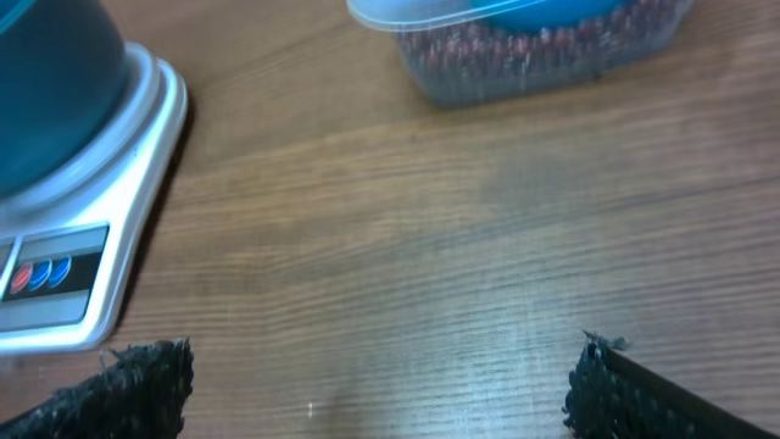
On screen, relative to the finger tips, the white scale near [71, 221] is higher.
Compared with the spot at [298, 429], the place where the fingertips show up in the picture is higher.
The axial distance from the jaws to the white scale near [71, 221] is 129 mm.
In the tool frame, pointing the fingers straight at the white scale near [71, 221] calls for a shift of 181 mm to the left and 23 mm down.
